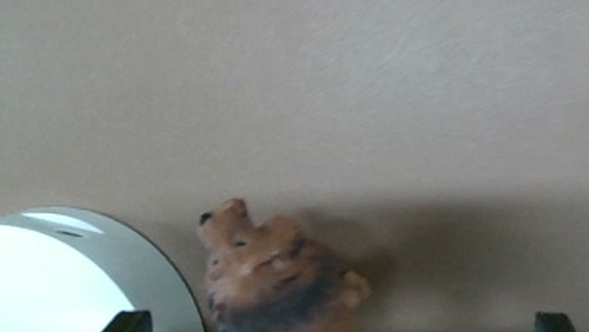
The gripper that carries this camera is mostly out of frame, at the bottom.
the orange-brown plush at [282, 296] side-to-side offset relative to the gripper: 16 mm left
